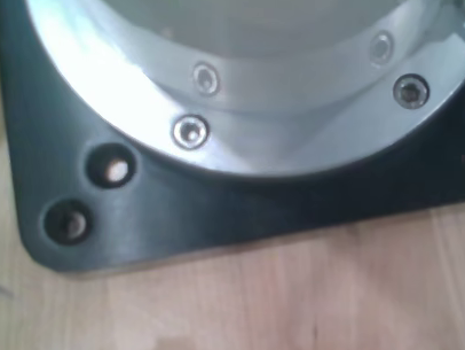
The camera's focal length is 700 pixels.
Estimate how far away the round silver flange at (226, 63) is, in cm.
17.0
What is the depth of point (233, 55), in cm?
14.5
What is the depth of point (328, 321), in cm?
17.7
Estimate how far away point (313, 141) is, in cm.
16.8
